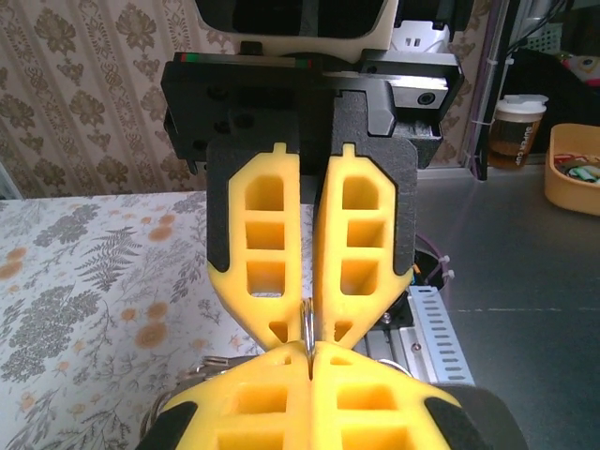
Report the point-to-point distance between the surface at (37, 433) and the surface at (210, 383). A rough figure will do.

about 0.45 metres

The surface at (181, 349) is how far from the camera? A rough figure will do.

about 0.45 metres

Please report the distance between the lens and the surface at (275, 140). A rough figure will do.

about 0.11 metres

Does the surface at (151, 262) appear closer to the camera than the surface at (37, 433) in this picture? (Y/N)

N

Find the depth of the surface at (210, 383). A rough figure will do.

about 0.07 metres

